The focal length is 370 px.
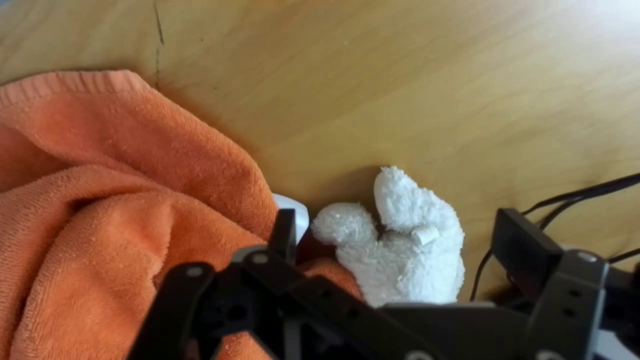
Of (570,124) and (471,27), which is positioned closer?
(471,27)

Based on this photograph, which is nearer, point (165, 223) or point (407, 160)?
point (165, 223)

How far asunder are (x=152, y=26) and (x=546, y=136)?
27.6 centimetres

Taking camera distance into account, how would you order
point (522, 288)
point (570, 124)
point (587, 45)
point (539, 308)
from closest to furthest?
point (539, 308) < point (522, 288) < point (587, 45) < point (570, 124)

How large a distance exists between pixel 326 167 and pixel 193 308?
0.190 meters

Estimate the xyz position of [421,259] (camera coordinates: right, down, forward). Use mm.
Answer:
(66, 53, 248)

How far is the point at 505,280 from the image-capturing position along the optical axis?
36.4 cm

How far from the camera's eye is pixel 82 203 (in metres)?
0.224

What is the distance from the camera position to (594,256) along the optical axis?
0.115m

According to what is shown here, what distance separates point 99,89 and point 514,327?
9.55 inches

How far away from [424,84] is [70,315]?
25.2 cm

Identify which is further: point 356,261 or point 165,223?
point 356,261

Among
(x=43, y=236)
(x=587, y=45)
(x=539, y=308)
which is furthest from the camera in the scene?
(x=587, y=45)

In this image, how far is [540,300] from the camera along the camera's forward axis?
89 millimetres

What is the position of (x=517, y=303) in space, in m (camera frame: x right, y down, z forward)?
(0.186, 0.117, 0.352)

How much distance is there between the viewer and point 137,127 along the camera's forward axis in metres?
0.234

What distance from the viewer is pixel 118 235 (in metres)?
0.212

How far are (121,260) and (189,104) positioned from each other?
0.103 metres

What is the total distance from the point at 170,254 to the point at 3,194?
10.2cm

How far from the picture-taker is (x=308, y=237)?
11.81 inches

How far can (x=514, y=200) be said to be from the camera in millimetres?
307

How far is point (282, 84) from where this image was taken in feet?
0.771

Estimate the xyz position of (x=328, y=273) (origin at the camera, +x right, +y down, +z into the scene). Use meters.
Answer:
(0.004, 0.069, 0.275)
